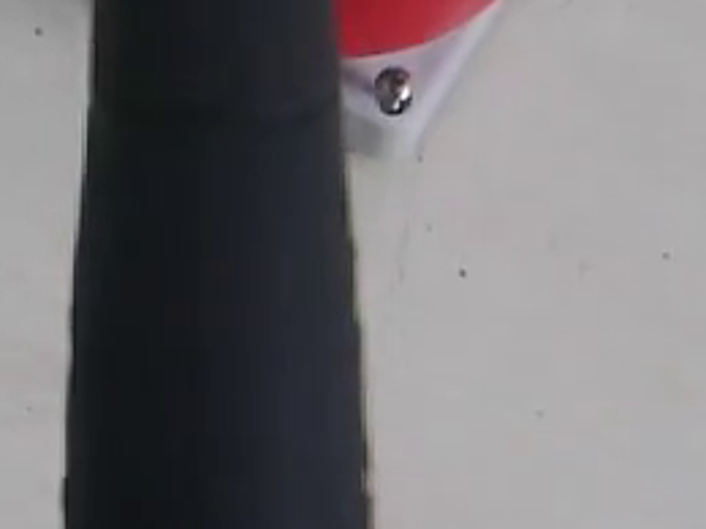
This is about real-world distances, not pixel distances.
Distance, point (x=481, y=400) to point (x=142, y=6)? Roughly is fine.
about 23 centimeters

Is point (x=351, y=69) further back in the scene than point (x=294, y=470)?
yes

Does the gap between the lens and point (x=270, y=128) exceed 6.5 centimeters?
yes

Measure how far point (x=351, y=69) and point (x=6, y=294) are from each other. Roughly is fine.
about 10 centimeters

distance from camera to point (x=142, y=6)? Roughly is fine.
about 10 centimeters

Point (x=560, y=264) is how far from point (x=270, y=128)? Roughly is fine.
about 24 centimeters

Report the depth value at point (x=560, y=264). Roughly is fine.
about 33 centimeters

